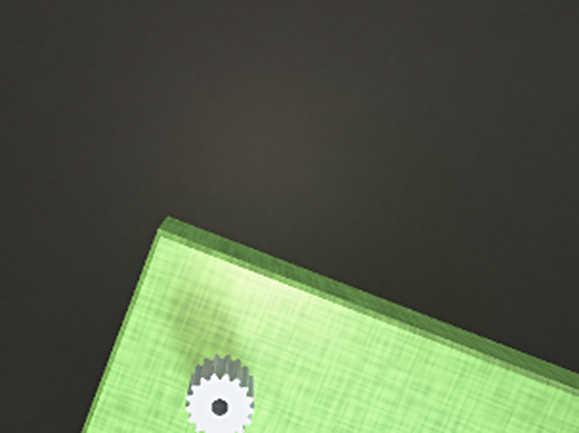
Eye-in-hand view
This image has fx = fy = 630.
[request] For the surface at (409,357) and the surface at (354,46), whose distance to the camera is larger?
[reply] surface at (354,46)
[request] The surface at (438,233) or the gear at (226,386), which one's closer?
[reply] gear at (226,386)
[request] Give the depth of the surface at (486,58) relative to the camera. (in mm) Leave out the unit.
[reply] 1031
